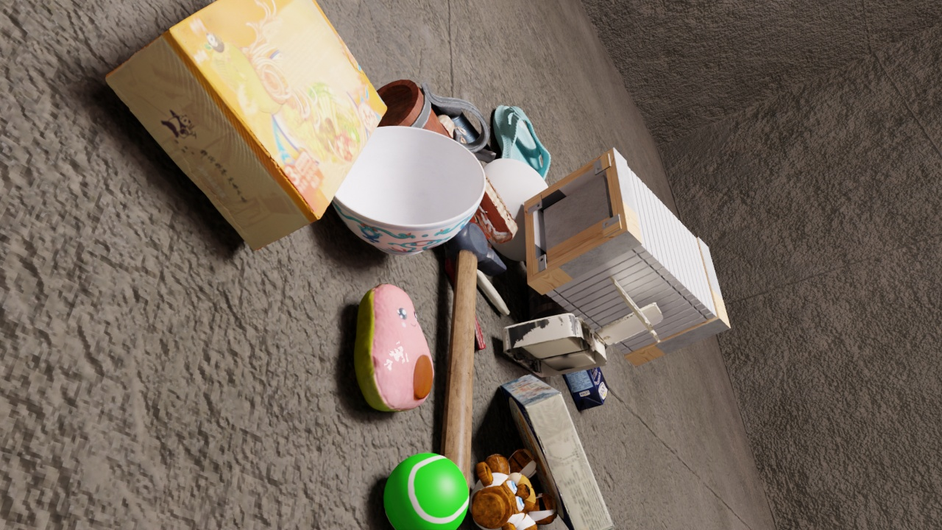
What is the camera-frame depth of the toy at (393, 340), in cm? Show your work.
Edge pixels: (372, 288), (407, 410)
Real size parallel to the image plane ≈ 10.6 cm
Size in pixels = sqrt((407 - 372)^2 + (410 - 288)^2) = 127 px
Focal length ≈ 680 px
Distance = focal length * real size / size in pixels = 680 * 10.6 / 127 = 56.8 cm
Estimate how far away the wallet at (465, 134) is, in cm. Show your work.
Edge pixels: (441, 106), (484, 164)
Real size parallel to the image plane ≈ 9.6 cm
Size in pixels = sqrt((484 - 441)^2 + (164 - 106)^2) = 72 px
Distance = focal length * real size / size in pixels = 680 * 9.6 / 72 = 90.7 cm
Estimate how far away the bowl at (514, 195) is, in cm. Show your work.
Edge pixels: (511, 158), (524, 261)
Real size parallel to the image plane ≈ 14.4 cm
Size in pixels = sqrt((524 - 511)^2 + (261 - 158)^2) = 104 px
Distance = focal length * real size / size in pixels = 680 * 14.4 / 104 = 94.2 cm
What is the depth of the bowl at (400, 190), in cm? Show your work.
Edge pixels: (444, 136), (376, 248)
Real size parallel to the image plane ≈ 12.2 cm
Size in pixels = sqrt((444 - 376)^2 + (248 - 136)^2) = 131 px
Distance = focal length * real size / size in pixels = 680 * 12.2 / 131 = 63.3 cm
